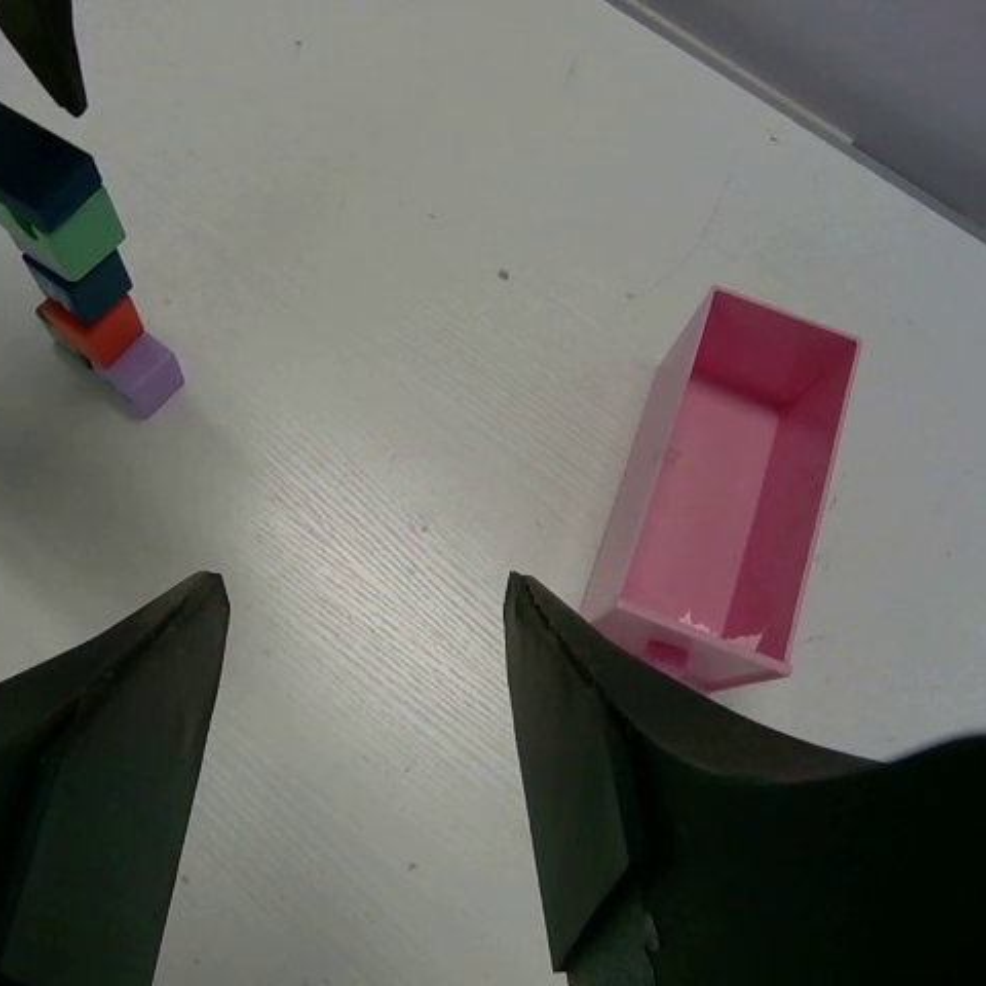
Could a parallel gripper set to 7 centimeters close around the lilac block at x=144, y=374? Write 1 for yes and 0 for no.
1
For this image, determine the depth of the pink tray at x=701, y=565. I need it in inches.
16 inches
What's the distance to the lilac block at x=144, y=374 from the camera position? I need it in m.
0.39 meters
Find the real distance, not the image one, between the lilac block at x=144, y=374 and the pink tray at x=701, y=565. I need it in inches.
12 inches
